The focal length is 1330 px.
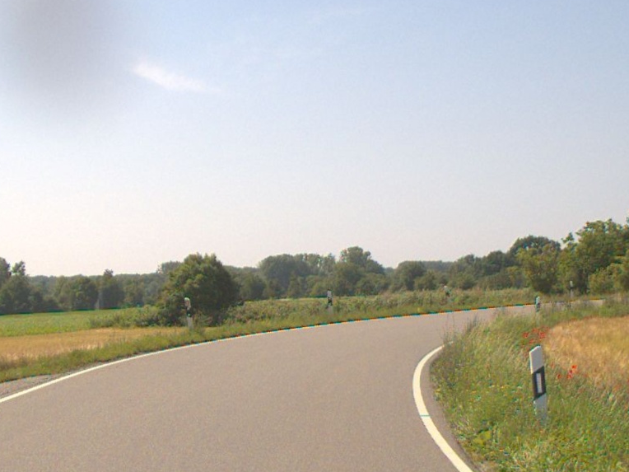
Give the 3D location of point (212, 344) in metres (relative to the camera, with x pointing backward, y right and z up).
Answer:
(-32.91, -2.53, -2.57)

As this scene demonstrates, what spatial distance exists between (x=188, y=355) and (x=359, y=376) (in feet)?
20.0

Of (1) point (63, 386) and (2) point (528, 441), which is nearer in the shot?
(2) point (528, 441)

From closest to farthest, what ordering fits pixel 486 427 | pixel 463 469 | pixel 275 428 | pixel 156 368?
pixel 463 469
pixel 486 427
pixel 275 428
pixel 156 368

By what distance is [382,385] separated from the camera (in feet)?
68.7

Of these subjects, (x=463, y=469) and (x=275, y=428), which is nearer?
(x=463, y=469)

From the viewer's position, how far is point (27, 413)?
16235 mm

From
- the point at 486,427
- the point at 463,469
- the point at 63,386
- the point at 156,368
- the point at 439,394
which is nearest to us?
the point at 463,469

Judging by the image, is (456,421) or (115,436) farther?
(456,421)

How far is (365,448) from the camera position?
515 inches

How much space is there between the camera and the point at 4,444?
13.0 metres

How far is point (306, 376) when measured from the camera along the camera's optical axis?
75.7 ft

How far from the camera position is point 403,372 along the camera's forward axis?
78.8 ft

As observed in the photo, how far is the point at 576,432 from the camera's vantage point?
11795 millimetres

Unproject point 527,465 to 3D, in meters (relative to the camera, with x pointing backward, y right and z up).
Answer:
(-10.34, 1.66, -1.71)

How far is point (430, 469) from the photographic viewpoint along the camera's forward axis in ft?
39.9

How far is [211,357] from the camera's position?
2776 centimetres

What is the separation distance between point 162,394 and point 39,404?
7.02 ft

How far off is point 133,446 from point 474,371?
7.43 metres

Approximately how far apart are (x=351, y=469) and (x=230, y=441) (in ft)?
7.52

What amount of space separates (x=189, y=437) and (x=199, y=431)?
60 centimetres

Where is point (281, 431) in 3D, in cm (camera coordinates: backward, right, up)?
(-1475, -36, -207)

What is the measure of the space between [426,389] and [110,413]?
594 cm
